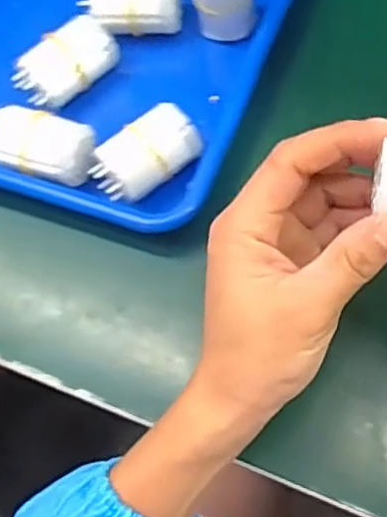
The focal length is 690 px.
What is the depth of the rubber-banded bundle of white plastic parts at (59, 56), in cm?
45.1
